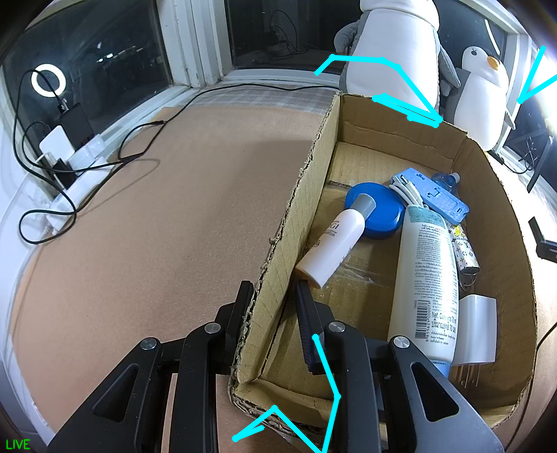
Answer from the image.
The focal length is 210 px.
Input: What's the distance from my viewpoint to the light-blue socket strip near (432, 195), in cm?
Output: approx. 15.0 centimeters
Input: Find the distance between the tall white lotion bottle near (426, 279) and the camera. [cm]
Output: approx. 9.8 centimeters
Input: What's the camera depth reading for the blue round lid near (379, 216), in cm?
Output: approx. 14.5 centimeters
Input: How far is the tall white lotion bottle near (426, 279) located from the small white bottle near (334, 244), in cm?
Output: approx. 6.1 centimeters
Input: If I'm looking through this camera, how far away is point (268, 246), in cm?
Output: approx. 15.8 centimeters
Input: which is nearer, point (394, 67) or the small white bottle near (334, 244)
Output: the small white bottle near (334, 244)
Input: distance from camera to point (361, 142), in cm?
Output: approx. 21.9 centimeters
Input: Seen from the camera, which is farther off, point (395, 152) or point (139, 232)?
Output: point (395, 152)
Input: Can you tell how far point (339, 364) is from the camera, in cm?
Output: approx. 6.1 centimeters
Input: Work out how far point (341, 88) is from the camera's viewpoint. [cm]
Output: approx. 30.4 centimeters
